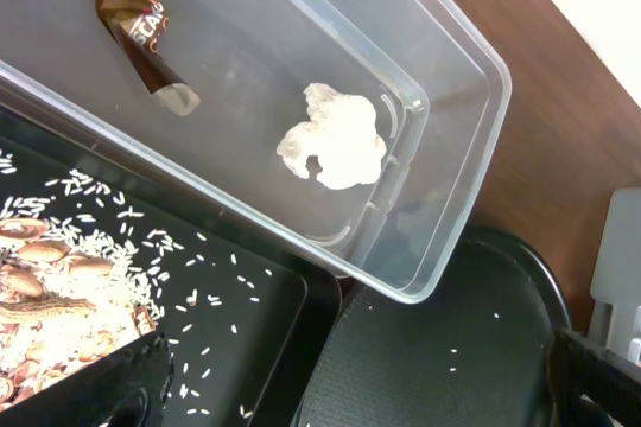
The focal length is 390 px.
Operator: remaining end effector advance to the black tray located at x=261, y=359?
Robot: 5.4 inches
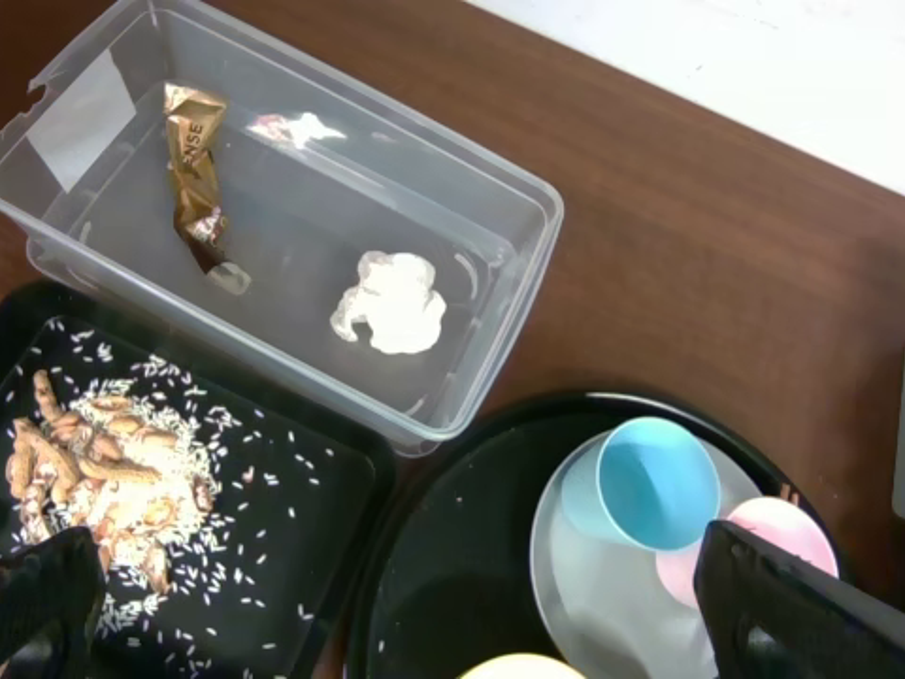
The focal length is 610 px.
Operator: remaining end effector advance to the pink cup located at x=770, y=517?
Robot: 8.1 inches
